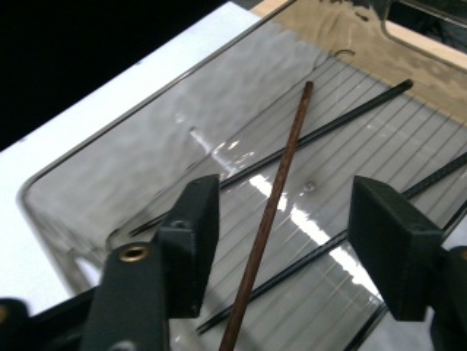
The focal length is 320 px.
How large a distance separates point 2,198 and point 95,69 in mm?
165

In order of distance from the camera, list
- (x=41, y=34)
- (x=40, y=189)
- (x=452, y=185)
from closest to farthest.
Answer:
(x=40, y=189) < (x=452, y=185) < (x=41, y=34)

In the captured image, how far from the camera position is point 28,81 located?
12.69 inches

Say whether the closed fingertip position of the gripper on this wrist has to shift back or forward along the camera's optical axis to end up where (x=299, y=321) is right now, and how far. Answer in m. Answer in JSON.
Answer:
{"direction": "forward", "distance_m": 0.064}

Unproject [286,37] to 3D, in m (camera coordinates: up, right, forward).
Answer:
(0.098, 0.038, 0.223)

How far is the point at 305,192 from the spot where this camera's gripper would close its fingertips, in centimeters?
10.9

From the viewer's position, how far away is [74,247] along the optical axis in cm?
16.7

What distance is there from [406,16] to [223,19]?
6.95 inches

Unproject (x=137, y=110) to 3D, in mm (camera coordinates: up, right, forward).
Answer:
(36, -53, 180)

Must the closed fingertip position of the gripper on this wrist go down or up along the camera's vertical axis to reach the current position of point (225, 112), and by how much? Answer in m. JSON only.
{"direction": "up", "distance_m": 0.052}

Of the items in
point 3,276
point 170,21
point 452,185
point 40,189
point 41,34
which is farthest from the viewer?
point 170,21

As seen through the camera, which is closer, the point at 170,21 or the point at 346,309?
the point at 346,309

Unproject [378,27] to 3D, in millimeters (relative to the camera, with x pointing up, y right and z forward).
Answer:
(115, 113, 237)

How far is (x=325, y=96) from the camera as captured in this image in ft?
0.835

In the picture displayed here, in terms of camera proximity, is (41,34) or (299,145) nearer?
(299,145)

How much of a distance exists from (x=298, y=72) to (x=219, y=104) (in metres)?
0.084

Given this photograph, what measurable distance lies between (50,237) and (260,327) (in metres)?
0.118

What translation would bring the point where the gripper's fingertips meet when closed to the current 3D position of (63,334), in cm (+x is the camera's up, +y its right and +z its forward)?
(-2.4, -4.9, -4.8)

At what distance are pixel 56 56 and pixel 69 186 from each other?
214 millimetres

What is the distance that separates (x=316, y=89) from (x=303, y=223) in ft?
0.389

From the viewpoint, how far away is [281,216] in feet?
0.689

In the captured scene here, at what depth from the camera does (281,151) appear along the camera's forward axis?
231mm

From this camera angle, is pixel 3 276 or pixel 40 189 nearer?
pixel 40 189

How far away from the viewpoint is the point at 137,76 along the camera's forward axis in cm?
30.7

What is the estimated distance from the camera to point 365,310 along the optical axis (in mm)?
171

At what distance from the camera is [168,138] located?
8.21 inches

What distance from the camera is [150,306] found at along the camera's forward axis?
0.053m
